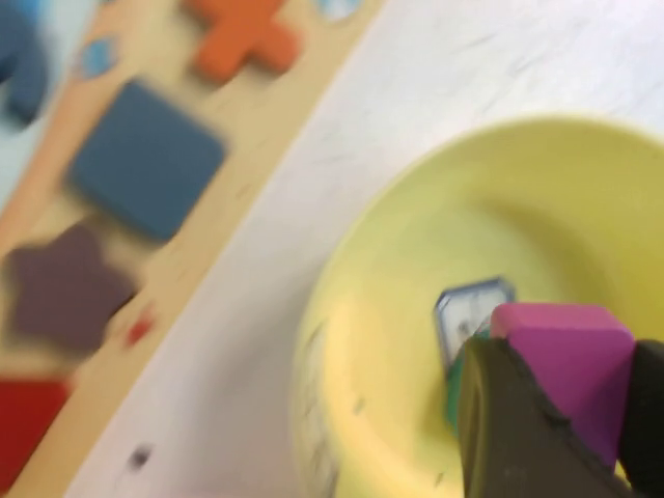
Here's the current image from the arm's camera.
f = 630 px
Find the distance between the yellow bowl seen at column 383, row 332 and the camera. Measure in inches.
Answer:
About 7.1in
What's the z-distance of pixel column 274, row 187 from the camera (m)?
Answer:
About 0.180m
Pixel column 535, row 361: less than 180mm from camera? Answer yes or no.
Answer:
Yes
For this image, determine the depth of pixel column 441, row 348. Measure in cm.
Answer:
About 18.3cm
